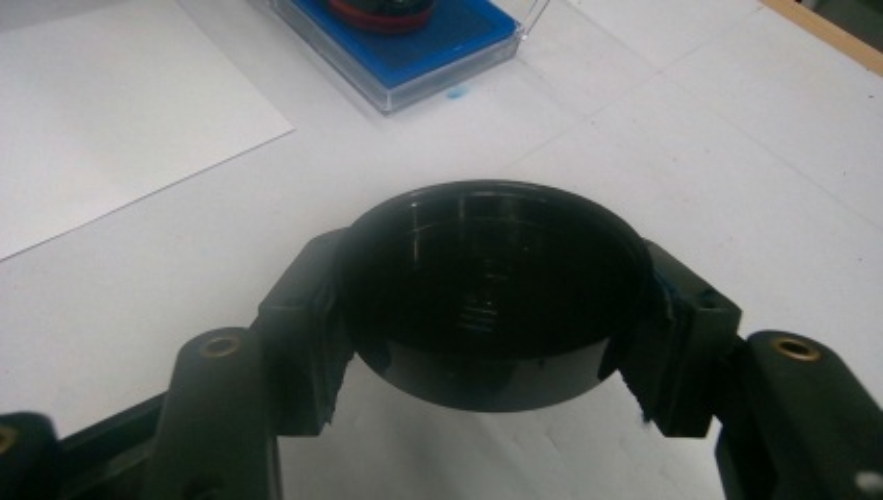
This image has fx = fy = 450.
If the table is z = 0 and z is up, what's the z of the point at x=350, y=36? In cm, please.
About 1.5 centimetres
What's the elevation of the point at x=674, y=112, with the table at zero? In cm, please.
About 0.0 centimetres
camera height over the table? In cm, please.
About 13.7 centimetres
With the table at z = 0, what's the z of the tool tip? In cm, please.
About 4.1 centimetres
